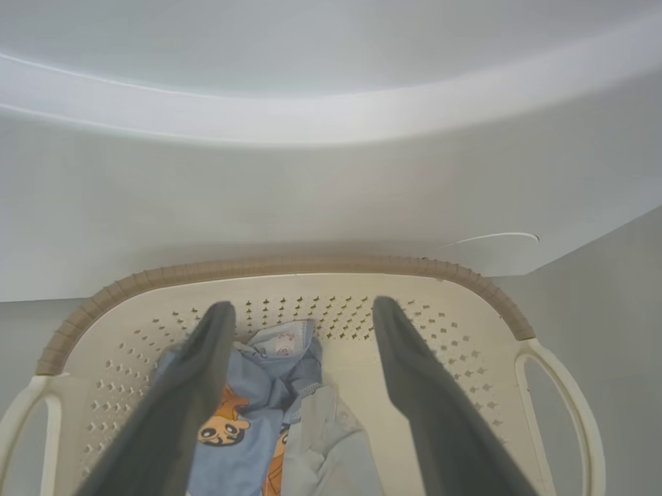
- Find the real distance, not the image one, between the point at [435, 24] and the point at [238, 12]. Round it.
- 0.07 meters
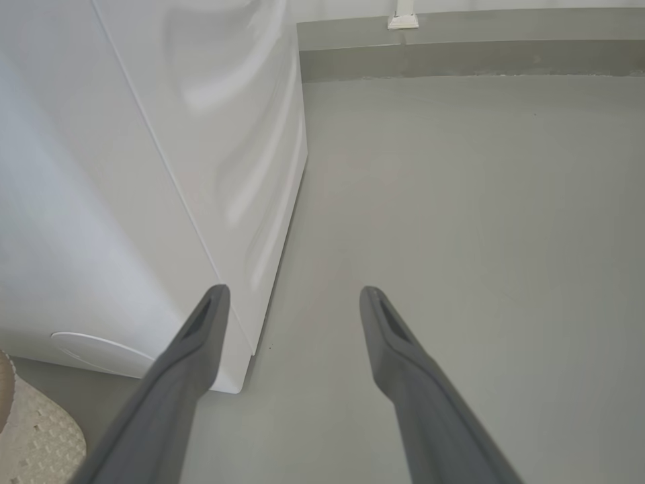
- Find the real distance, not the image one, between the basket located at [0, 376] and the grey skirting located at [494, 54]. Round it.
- 0.99 meters
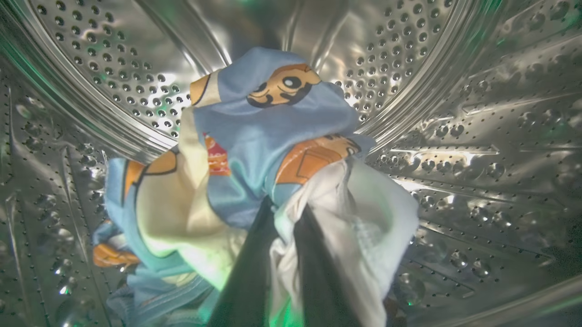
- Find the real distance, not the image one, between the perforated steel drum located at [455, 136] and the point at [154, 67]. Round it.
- 0.36 meters
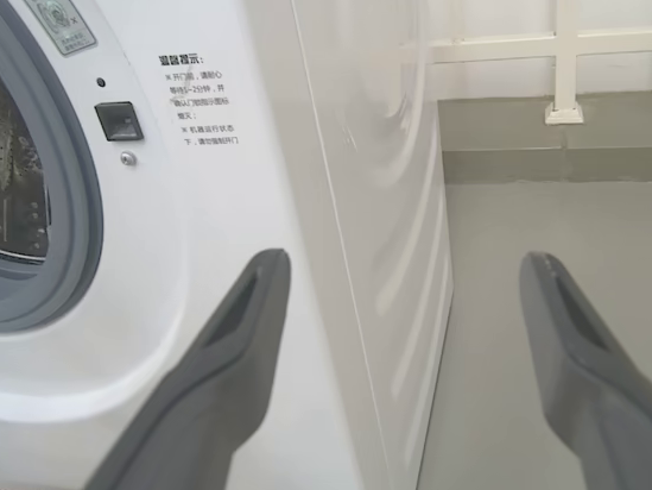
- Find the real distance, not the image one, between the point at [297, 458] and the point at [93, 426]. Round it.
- 0.17 meters
